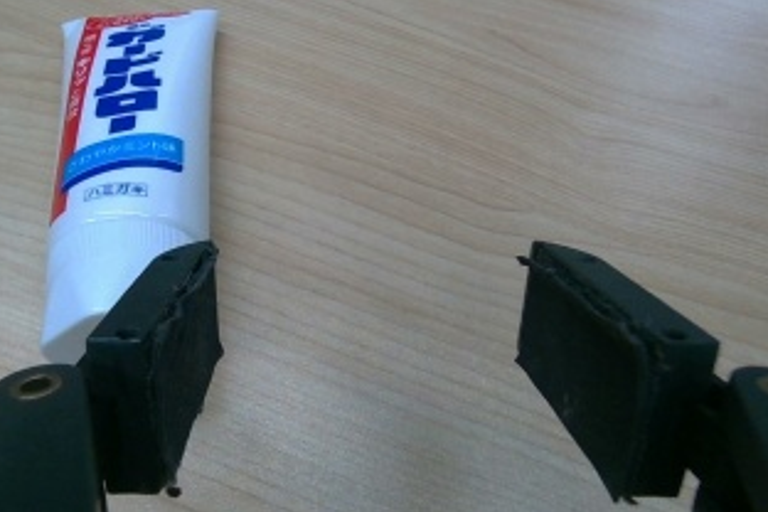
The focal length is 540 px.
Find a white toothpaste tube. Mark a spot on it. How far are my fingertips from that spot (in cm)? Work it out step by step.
Where the fingertips would meet: pixel (366, 274), depth ≈ 11.2 cm
White toothpaste tube: pixel (119, 158), depth ≈ 13.6 cm
Ahead = object depth − fingertip depth = 13.6 − 11.2 = 2.4 cm
Right of the fingertips ≈ -6.1 cm
Down from the fingertips ≈ -2.8 cm
Straight-line distance = √(ahead² + right² + down²) = √(2.4² + (-6.1)² + (-2.8)²) = 7.1 cm
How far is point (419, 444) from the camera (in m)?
0.14
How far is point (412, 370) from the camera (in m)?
0.15
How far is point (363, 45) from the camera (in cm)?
22.5
